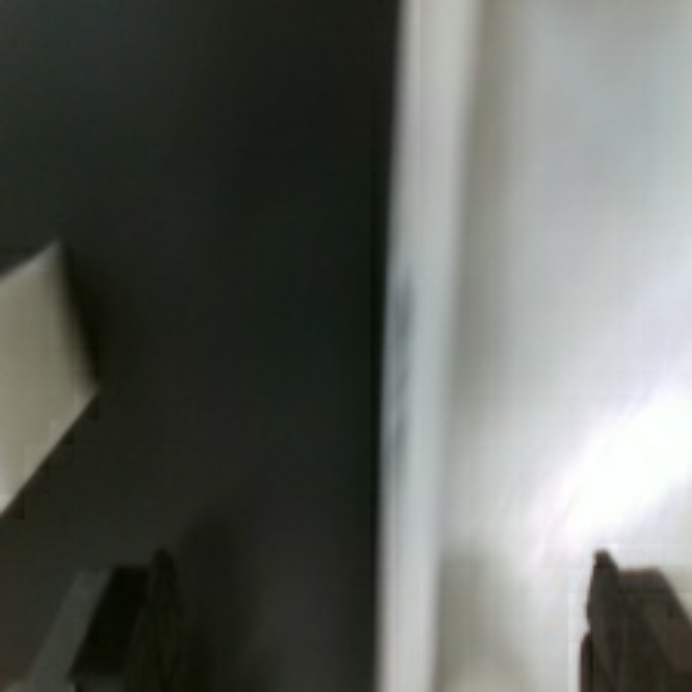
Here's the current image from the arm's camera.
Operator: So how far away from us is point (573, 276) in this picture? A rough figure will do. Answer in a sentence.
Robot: Point (573, 276) sits 5 inches from the camera.
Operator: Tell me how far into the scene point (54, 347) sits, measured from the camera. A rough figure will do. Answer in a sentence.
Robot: Along the camera's viewing axis, point (54, 347) is 4 inches out.
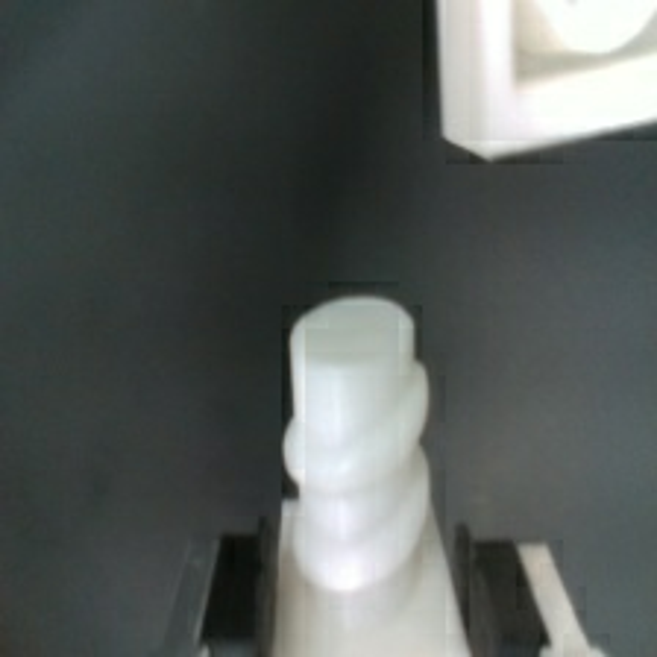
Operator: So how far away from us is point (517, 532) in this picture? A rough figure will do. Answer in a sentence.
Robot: Point (517, 532) sits 6 inches from the camera.
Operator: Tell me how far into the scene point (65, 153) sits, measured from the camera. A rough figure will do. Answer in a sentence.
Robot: Along the camera's viewing axis, point (65, 153) is 5 inches out.
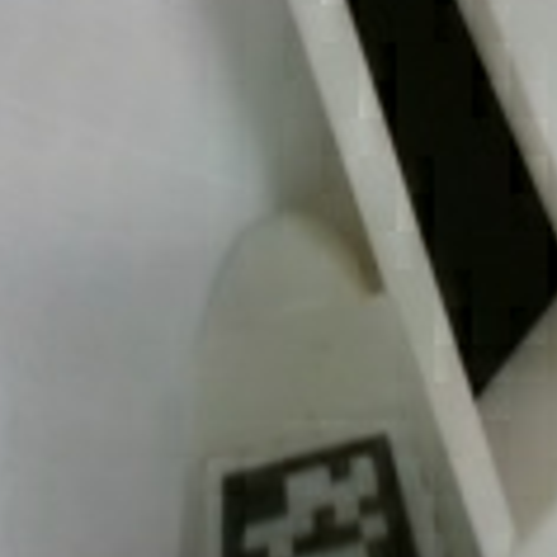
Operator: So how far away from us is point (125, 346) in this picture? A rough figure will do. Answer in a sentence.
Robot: Point (125, 346) sits 5 inches from the camera.
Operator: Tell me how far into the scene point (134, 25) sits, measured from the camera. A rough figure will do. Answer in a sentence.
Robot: Along the camera's viewing axis, point (134, 25) is 5 inches out.
